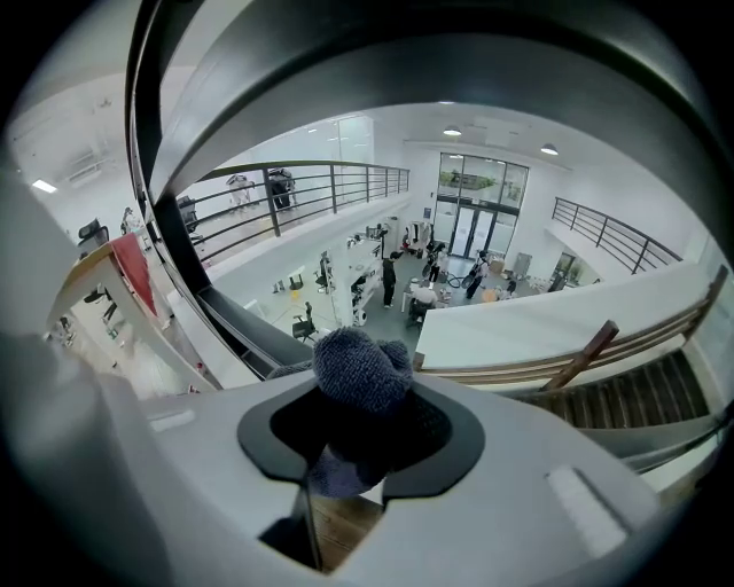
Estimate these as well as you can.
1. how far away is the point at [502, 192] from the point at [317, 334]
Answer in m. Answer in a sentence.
The distance of the point at [317, 334] from the point at [502, 192] is about 7.89 meters.
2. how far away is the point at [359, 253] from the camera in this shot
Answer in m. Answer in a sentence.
Relative to the camera, the point at [359, 253] sits at a depth of 4.29 meters.
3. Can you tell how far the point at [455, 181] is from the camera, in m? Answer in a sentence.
In this image, the depth of the point at [455, 181] is roughly 5.39 meters.
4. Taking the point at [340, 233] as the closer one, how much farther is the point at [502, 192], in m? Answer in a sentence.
The distance from the camera to the point at [502, 192] exceeds that to the point at [340, 233] by 2.17 meters.
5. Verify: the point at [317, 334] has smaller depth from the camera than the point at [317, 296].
yes
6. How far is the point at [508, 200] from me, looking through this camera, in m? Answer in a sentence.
Relative to the camera, the point at [508, 200] sits at a depth of 4.93 meters.
